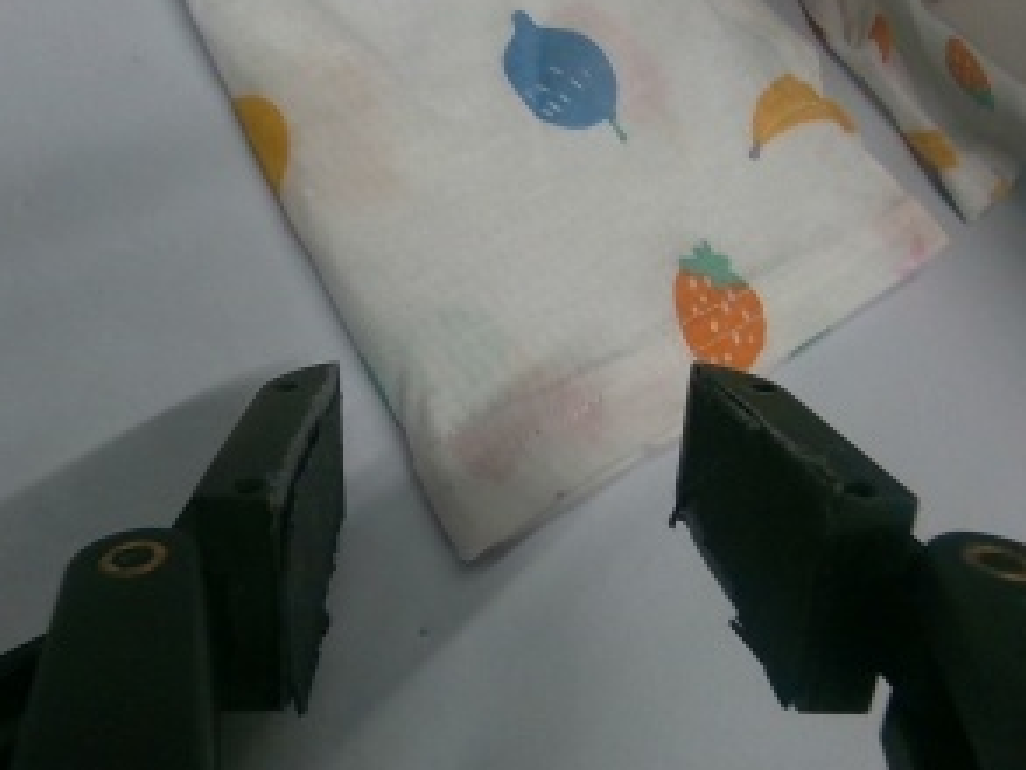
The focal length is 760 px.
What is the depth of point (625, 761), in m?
0.12
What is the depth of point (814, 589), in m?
0.07
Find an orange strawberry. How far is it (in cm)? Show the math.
Pixel: (719, 306)
Edges: (680, 274), (758, 360)
Span in pixels = sqrt((758 - 680)**2 + (360 - 274)**2) = 116 px
Physical span ~ 2.4 cm
Distance = focal length * physical span / span in pixels = 760 * 2.4 / 116 = 15.7 cm
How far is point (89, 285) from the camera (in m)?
0.11
